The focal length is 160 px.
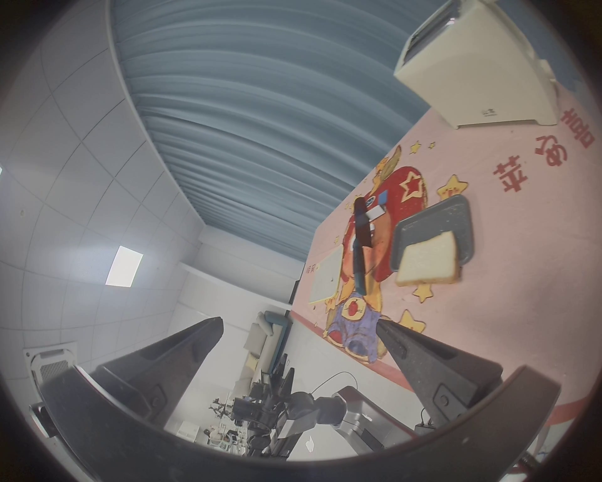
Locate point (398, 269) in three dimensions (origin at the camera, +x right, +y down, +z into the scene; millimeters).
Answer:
(175, 51, 266)

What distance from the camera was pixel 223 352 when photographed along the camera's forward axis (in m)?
3.182

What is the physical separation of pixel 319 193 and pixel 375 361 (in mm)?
1423

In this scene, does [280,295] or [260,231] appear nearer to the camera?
[260,231]

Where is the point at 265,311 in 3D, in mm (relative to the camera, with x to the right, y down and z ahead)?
(-847, 1647, 3574)

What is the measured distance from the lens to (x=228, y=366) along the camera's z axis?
3124mm

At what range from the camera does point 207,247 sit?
3.674 metres

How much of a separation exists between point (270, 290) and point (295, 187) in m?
2.881

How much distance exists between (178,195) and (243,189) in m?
1.514

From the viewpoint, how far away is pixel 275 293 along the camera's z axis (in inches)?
148.15

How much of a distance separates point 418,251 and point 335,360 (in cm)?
175.9

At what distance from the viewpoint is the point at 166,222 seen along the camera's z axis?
2.234 meters

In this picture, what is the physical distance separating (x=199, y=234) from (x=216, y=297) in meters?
1.581

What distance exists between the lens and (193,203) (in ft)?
8.856

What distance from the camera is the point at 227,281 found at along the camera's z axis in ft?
11.667

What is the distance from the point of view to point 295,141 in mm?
1044

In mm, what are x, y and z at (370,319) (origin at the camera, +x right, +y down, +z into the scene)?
(138, 157, 290)

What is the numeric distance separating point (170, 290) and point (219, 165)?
3.149m

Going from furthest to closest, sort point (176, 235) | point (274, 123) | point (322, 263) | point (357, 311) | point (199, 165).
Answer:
point (176, 235), point (199, 165), point (274, 123), point (322, 263), point (357, 311)

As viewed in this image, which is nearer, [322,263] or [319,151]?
[322,263]

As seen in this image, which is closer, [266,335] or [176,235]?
[176,235]

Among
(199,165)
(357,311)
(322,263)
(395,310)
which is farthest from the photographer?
(199,165)

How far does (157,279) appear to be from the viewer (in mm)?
2397
